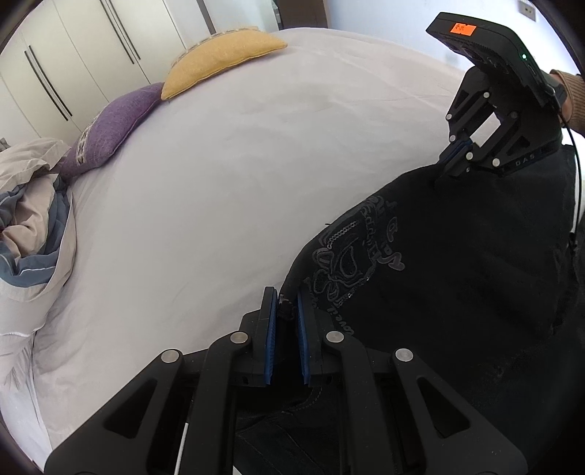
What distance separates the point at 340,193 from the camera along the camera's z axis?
24.6cm

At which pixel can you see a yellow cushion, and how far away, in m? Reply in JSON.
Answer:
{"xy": [219, 59], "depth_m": 0.550}

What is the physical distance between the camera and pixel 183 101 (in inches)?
21.06

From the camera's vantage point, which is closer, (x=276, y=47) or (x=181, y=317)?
(x=181, y=317)

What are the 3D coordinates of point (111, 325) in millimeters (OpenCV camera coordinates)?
(-243, 122, 226)

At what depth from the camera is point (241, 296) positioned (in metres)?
0.210

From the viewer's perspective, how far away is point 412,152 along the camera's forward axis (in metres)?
0.255

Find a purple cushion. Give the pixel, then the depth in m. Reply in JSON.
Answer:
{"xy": [110, 128], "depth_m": 0.451}

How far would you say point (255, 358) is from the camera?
0.236 ft

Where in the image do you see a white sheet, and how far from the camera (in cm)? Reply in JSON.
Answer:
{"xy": [227, 205], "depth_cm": 27.6}

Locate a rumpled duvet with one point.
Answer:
(29, 219)

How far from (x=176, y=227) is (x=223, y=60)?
632mm

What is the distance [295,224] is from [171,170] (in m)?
0.261

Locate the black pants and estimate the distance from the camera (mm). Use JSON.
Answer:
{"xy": [457, 278], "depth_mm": 176}

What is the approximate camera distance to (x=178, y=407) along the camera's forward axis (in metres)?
0.052

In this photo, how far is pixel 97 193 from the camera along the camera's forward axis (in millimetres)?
418

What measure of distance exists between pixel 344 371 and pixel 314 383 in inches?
0.51

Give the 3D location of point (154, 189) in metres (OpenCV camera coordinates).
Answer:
(-0.228, -0.082, 0.338)

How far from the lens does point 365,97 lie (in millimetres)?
343

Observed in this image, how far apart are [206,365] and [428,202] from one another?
0.253 m

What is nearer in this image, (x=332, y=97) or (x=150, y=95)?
(x=332, y=97)

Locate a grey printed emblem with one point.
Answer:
(351, 256)

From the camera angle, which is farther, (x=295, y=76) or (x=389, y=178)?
(x=295, y=76)
